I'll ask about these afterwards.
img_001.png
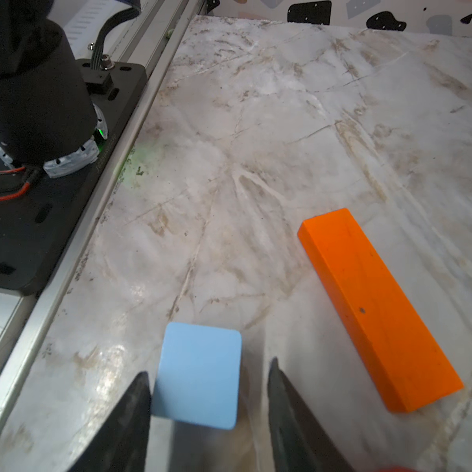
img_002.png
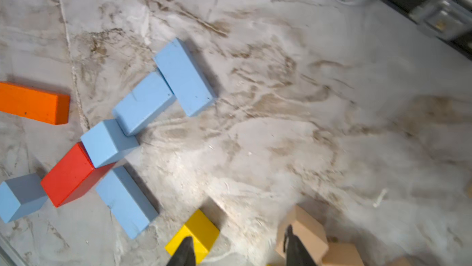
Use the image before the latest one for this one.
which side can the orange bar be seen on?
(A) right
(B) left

(A)

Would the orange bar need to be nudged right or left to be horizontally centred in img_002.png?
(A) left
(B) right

(B)

